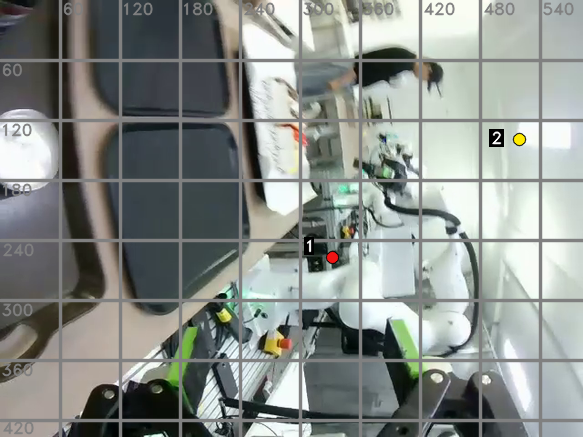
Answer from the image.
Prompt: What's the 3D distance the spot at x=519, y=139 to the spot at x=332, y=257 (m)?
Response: 2.12 m

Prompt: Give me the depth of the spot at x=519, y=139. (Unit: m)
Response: 2.53 m

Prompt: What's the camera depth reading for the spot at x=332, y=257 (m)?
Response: 2.76 m

